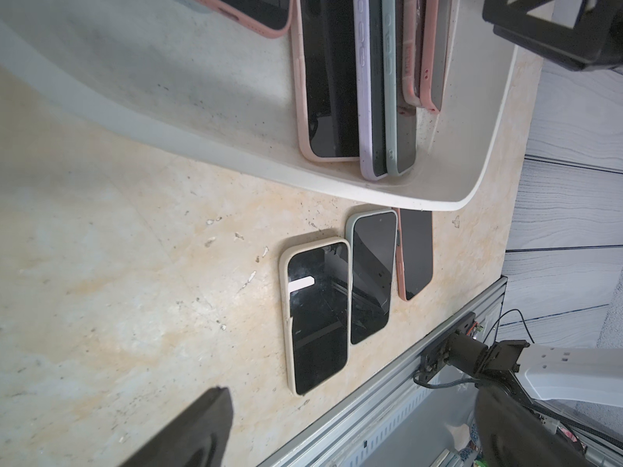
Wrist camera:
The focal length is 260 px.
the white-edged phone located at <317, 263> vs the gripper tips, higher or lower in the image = higher
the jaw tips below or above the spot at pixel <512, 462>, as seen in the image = above
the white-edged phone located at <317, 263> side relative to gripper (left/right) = left
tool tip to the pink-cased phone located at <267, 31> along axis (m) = 0.142
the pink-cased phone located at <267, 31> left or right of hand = left
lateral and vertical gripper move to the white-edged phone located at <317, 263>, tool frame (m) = left: 0.025; down: 0.035
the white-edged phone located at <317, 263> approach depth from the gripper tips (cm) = 14.7
